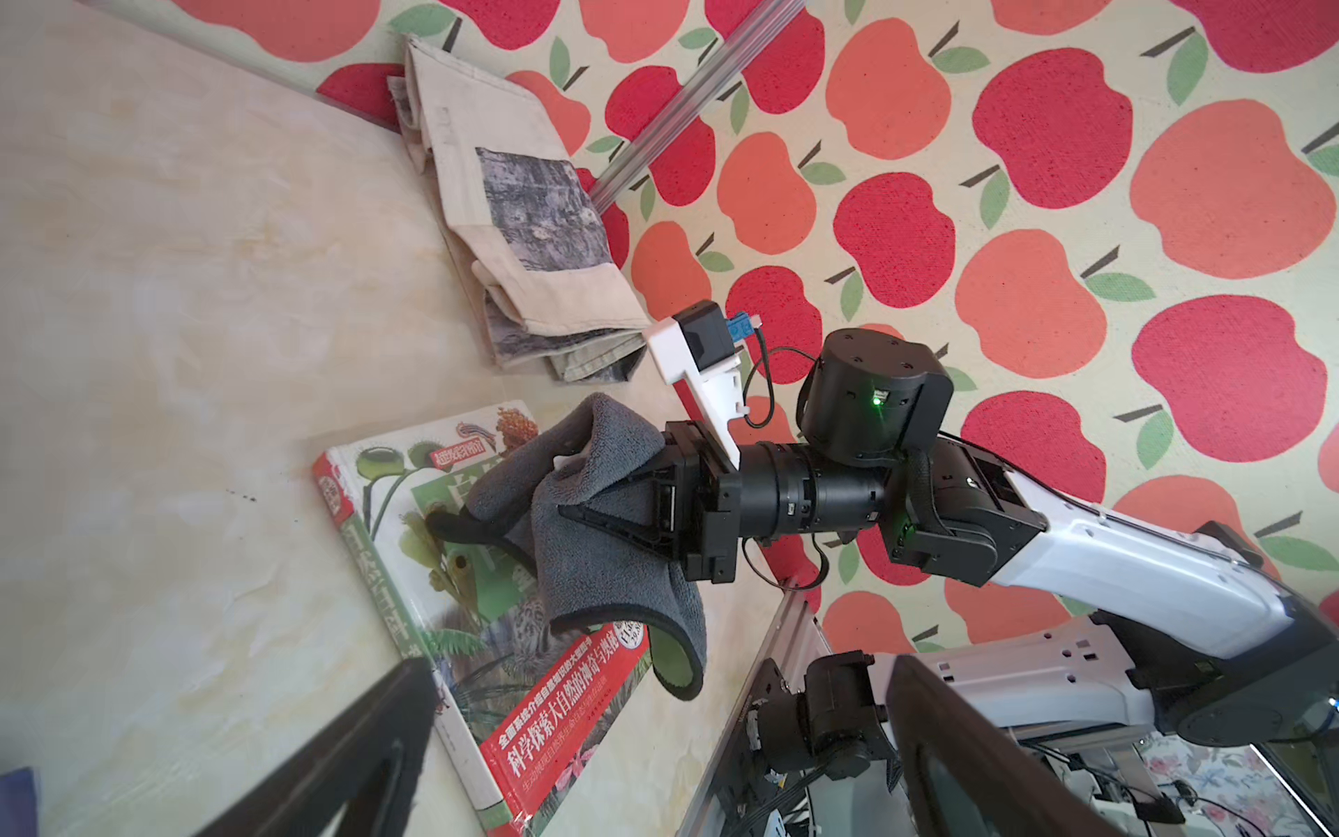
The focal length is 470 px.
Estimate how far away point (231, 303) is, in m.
0.309
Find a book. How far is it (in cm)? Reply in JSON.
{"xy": [532, 690], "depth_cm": 31.2}
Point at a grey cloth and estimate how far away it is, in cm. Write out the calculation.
Location: (602, 579)
Endpoints: (539, 436), (703, 666)
Size in the image = sqrt((703 - 539)^2 + (666 - 436)^2) = 282 px
True size ≈ 15.9 cm
Distance = focal length * true size / size in the image = 470 * 15.9 / 282 = 26.5 cm
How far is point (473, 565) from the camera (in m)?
0.321
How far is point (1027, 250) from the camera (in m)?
0.605
